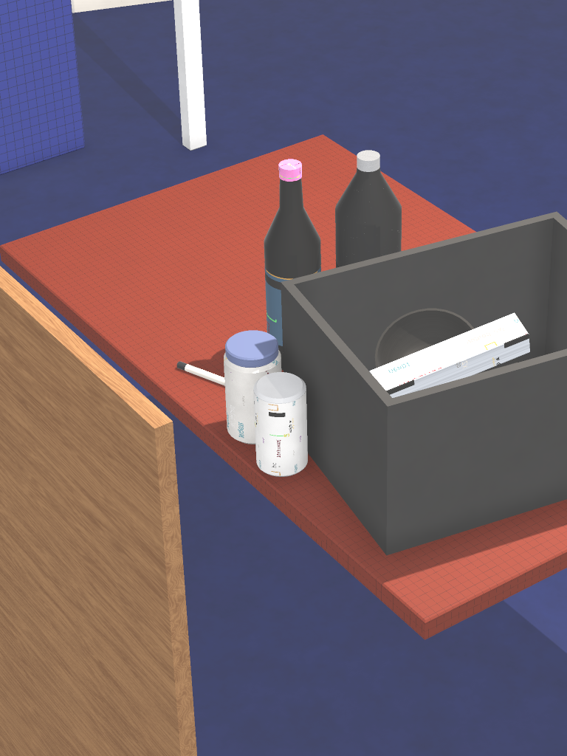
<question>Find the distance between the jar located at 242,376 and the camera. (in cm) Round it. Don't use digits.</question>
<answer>two hundred thirty-nine centimetres</answer>
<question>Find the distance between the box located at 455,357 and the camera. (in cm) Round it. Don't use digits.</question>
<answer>two hundred thirty-one centimetres</answer>
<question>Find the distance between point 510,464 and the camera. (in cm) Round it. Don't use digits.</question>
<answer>two hundred twenty-eight centimetres</answer>
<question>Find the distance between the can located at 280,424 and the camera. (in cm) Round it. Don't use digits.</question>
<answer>two hundred thirty-five centimetres</answer>
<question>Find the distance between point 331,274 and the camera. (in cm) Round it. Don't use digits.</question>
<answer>two hundred thirty-eight centimetres</answer>
